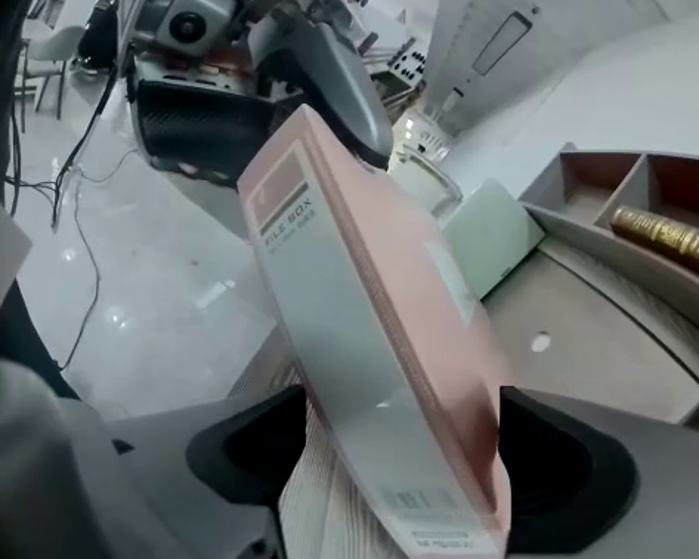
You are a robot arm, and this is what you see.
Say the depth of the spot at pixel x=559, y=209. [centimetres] 47.8 cm
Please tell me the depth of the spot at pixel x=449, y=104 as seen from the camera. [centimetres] 316.0 cm
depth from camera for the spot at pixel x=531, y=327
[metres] 0.402 m
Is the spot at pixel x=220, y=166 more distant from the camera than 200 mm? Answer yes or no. no
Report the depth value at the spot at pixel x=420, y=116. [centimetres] 408.8 cm
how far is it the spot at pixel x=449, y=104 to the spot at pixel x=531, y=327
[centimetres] 451.0 cm
